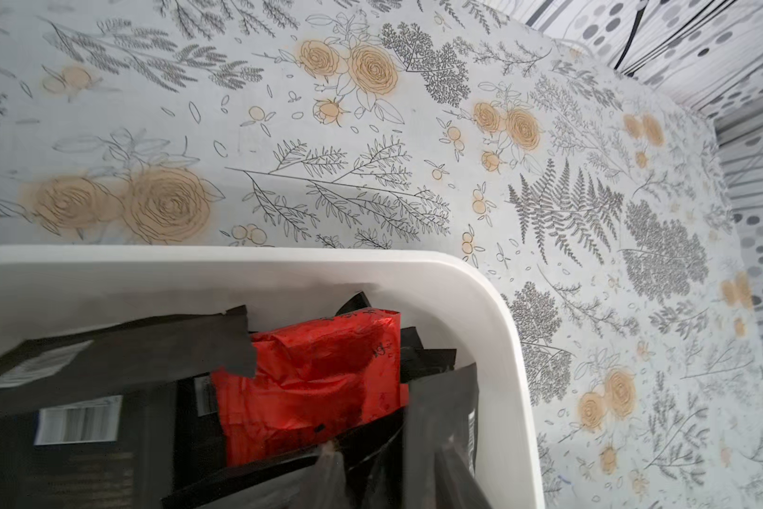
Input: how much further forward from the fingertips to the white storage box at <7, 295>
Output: 3.2 cm
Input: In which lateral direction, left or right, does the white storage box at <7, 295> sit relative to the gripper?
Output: Left
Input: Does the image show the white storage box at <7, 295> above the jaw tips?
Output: Yes
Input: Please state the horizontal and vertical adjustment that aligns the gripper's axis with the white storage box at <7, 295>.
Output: 12.7 cm left, then 3.7 cm up
